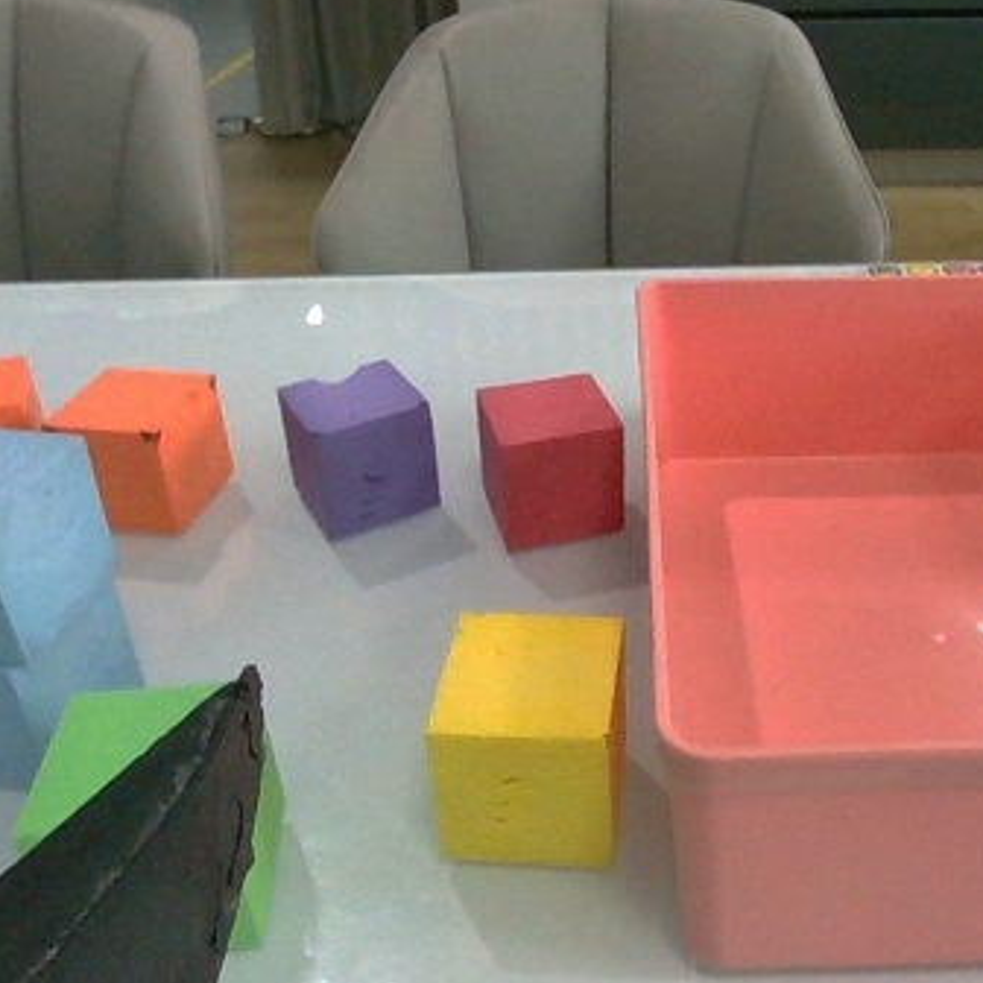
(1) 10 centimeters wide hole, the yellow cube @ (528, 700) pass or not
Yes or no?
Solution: Yes
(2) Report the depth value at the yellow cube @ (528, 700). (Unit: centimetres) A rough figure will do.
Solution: Roughly 39 centimeters.
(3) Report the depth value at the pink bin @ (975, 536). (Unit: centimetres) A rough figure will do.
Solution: The depth is 57 centimeters.
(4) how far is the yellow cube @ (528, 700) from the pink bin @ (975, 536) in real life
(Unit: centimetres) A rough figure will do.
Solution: Somewhere around 28 centimeters.
